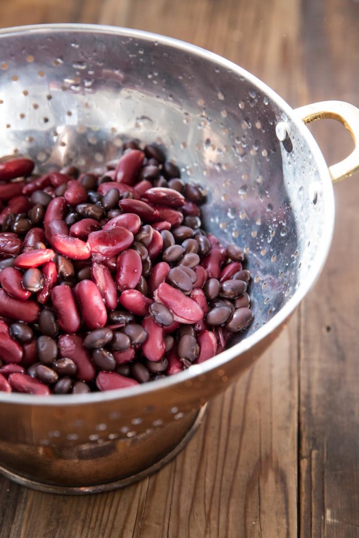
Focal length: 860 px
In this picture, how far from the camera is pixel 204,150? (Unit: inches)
13.5

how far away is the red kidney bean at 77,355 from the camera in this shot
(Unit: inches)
10.8

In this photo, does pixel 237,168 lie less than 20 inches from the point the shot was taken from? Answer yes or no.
yes

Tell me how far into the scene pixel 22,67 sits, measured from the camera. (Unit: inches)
13.0

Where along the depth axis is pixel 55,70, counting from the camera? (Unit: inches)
13.2

